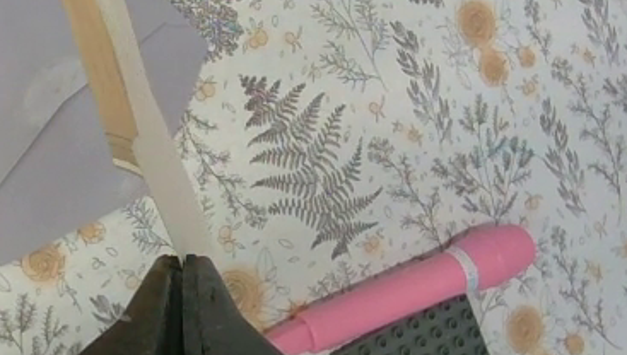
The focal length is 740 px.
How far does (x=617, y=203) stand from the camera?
716 mm

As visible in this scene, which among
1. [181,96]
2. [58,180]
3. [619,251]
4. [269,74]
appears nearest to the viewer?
[58,180]

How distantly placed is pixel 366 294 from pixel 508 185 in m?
0.177

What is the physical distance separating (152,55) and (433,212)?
26.0 cm

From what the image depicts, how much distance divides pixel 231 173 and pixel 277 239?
0.201ft

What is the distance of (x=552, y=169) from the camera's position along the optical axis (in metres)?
0.683

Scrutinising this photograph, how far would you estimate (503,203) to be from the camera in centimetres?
65.6

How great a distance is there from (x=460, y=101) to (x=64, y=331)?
14.57 inches

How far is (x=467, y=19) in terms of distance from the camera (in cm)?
65.2

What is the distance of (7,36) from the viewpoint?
472 millimetres

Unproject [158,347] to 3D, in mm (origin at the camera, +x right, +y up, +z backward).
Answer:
(-20, -22, -93)

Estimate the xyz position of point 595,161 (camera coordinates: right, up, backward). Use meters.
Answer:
(0.246, 0.014, -0.707)

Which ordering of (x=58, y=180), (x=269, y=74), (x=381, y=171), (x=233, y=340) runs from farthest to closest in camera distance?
(x=381, y=171) → (x=269, y=74) → (x=58, y=180) → (x=233, y=340)

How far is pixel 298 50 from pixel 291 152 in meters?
0.080

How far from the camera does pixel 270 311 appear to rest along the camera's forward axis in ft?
1.809

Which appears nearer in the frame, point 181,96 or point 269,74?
point 181,96

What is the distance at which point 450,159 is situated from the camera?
2.080 ft

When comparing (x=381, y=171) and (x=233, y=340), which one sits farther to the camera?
(x=381, y=171)

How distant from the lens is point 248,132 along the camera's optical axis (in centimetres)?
55.1

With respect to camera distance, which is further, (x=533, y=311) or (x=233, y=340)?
(x=533, y=311)

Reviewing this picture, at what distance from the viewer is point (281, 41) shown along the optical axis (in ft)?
1.866

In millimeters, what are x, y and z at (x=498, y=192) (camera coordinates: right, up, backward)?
(150, -12, -654)

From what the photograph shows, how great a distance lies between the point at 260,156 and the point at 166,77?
0.092 m
